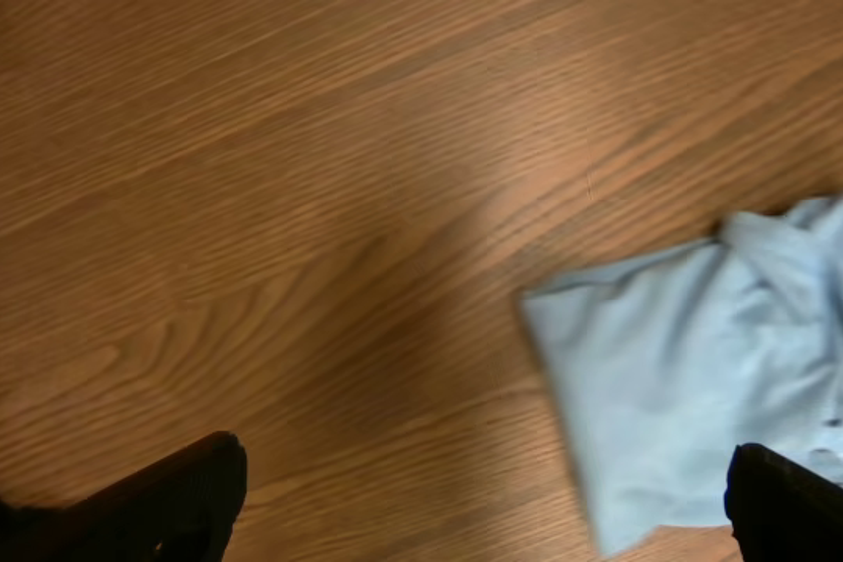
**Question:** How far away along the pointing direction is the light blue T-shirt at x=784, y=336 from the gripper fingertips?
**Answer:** The light blue T-shirt at x=784, y=336: 19.6 centimetres.

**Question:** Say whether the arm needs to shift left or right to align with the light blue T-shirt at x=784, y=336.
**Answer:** Right, I think.

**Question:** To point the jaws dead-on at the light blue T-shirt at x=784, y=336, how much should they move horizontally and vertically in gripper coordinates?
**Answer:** It's 18.4 centimetres to the right and 9.6 centimetres down in the gripper's frame.

